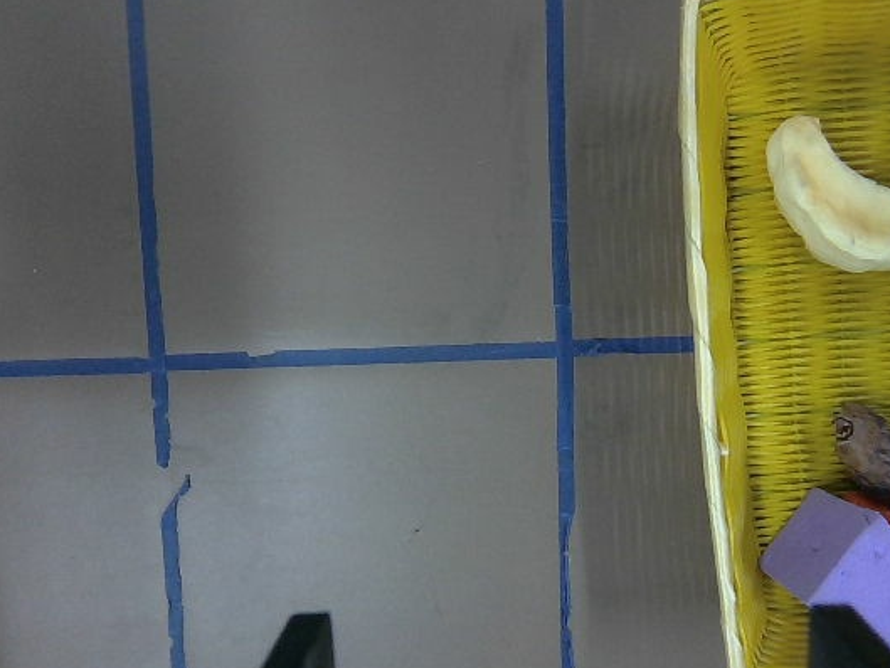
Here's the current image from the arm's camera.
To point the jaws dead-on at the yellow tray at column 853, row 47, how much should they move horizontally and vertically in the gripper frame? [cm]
17.8 centimeters to the right, 19.4 centimeters up

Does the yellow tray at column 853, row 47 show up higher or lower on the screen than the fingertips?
higher

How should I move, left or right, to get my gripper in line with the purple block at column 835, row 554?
right

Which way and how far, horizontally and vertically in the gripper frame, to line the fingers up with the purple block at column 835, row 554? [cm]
15.7 centimeters to the right, 7.7 centimeters down

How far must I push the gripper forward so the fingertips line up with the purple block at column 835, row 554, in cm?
24.3 centimeters

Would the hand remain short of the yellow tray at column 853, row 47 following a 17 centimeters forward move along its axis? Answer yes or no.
yes

